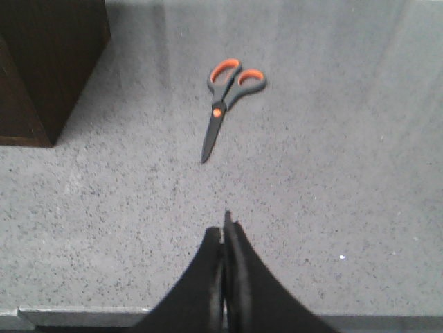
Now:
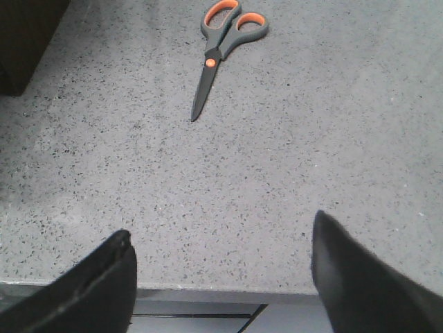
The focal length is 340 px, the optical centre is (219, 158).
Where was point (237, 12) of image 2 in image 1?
[239, 70]
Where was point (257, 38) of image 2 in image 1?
[257, 90]
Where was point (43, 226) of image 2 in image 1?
[72, 259]
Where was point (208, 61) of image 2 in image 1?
[214, 111]
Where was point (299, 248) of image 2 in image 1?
[303, 273]
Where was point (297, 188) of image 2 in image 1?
[299, 218]
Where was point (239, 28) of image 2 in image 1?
[241, 83]
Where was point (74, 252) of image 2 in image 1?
[100, 281]
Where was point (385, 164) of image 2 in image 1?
[380, 195]
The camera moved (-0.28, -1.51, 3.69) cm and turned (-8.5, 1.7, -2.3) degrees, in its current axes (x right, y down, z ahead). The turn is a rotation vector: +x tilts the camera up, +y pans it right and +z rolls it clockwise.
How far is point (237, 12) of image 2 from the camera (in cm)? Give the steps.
Match in image 1: (239, 70)
Lens distortion: small
Without the rotation = (239, 70) rotated by (8.5, -1.7, 2.3) degrees = (234, 15)
Parallax in x = 234 - 237 = -3 px, too small to triangulate
Depth by eye ≈ 42.6 cm
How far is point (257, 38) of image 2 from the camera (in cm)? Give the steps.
Match in image 1: (257, 90)
Lens distortion: small
Without the rotation = (257, 90) rotated by (8.5, -1.7, 2.3) degrees = (252, 37)
Parallax in x = 252 - 257 = -5 px, too small to triangulate
Depth by eye ≈ 40.8 cm
